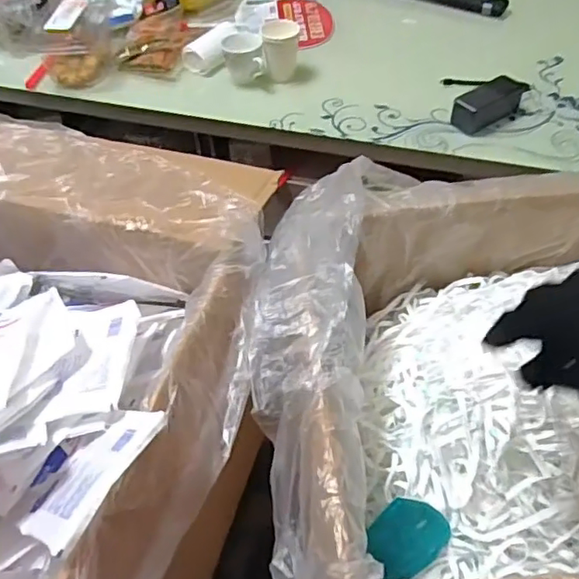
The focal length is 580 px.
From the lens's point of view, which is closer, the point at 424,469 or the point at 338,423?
the point at 338,423

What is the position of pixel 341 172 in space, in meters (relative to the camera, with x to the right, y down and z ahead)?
(0.062, -0.138, 0.686)

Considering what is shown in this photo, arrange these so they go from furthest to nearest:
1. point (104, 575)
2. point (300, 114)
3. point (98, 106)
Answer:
point (98, 106) > point (300, 114) > point (104, 575)

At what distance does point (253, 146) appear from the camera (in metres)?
1.10

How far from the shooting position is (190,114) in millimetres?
1087

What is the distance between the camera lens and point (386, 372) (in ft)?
2.24

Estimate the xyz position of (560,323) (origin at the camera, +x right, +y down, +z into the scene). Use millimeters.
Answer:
(181, 23, 387)

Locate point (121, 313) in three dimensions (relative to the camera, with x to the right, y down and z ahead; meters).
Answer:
(-0.175, 0.025, 0.606)

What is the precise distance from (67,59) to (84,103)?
3.76 inches

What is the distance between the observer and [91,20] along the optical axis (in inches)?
45.23

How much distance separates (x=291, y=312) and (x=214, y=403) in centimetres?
12.0

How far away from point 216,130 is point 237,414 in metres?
0.67

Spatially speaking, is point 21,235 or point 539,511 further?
point 21,235

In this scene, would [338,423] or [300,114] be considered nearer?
[338,423]

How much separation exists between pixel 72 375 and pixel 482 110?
29.83 inches

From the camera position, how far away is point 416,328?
0.71m

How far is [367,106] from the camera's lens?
3.425 ft

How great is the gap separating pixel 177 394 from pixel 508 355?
12.43 inches

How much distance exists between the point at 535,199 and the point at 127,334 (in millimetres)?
484

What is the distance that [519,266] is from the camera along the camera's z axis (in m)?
0.76

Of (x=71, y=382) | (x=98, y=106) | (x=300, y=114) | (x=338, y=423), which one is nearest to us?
(x=338, y=423)

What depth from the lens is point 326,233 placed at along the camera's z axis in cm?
62.7

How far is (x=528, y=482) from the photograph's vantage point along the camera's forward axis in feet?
1.80
